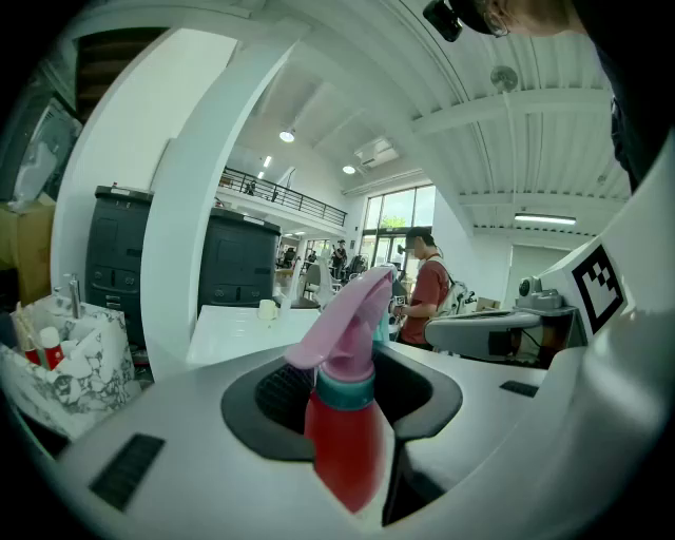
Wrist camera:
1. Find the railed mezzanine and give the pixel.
(280, 193)
